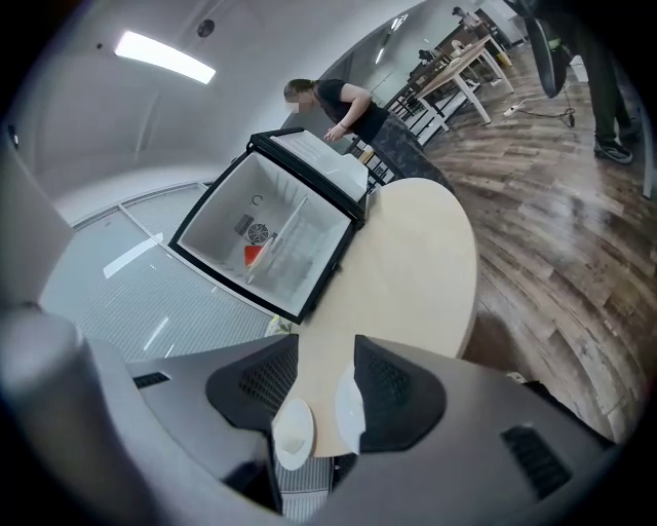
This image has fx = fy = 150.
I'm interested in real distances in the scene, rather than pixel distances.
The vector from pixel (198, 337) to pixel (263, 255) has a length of 0.736 m.
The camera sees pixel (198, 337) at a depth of 0.672 m.
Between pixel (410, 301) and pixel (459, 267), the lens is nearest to pixel (459, 267).
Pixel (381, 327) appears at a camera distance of 0.252 m.
